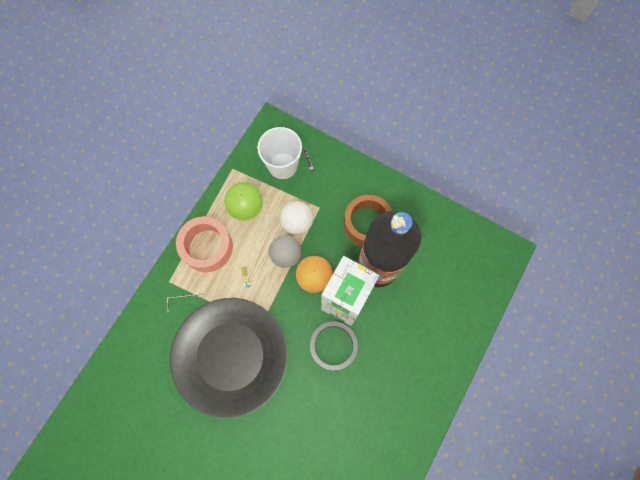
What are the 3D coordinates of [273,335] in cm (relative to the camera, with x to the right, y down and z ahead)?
(-9.2, 18.9, 98.9)

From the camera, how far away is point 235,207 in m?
1.003

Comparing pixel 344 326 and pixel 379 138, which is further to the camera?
pixel 379 138

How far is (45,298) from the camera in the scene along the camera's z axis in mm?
1633

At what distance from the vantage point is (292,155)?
1095mm

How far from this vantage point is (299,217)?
0.998m

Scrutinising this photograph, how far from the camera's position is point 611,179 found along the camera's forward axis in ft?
5.736

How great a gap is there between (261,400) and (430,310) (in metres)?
0.380

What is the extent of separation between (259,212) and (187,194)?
774 millimetres

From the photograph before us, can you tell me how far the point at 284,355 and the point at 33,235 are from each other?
117.6cm

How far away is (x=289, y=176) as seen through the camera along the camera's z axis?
108.4 cm

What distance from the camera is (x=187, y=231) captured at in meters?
1.009

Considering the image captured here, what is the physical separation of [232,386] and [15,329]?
1030 mm

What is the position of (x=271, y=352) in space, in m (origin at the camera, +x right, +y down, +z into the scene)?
(-0.096, 0.222, 0.983)

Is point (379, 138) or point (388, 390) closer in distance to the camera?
point (388, 390)

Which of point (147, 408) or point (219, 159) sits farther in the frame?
point (219, 159)

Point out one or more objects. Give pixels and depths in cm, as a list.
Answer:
- cup [280, 151]: 109.6 cm

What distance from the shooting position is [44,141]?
1783 millimetres
